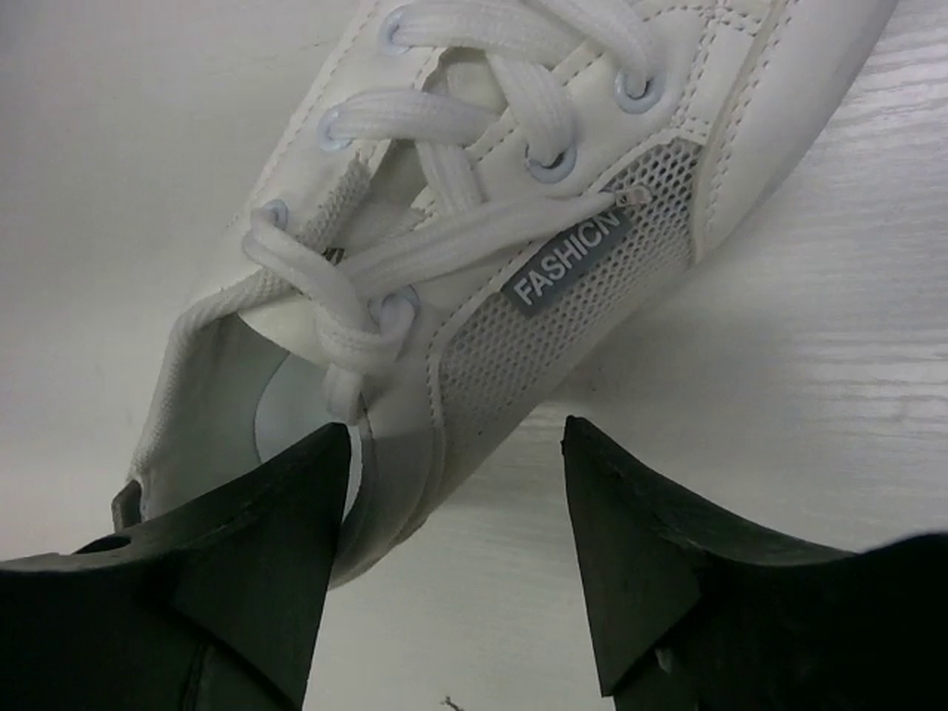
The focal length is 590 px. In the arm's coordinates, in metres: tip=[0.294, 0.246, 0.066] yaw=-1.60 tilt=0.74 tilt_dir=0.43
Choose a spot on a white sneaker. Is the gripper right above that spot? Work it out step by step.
White sneaker: pixel (360, 277)
Going straight down, the gripper lands at: (456, 435)
Gap right in the picture ≈ -0.005 m
Gap up in the picture ≈ 0.042 m
Picture right, in the arm's axes = (cos(yaw), sin(yaw)) = (cos(-1.60), sin(-1.60)) = (-0.029, -1.000)
Picture up, in the arm's axes = (-sin(yaw), cos(yaw)) = (1.000, -0.029)
Move = gap right * picture right + gap up * picture up = -0.005 * (-0.029, -1.000) + 0.042 * (1.000, -0.029) = (0.042, 0.004) m
New position = tip + move = (0.294, 0.246) + (0.042, 0.004) = (0.336, 0.250) m
Length of the move = sqrt(0.042^2 + 0.004^2) = 0.042 m
Lined up (within 0.02 m)? 0.042 >= 0.02, so no
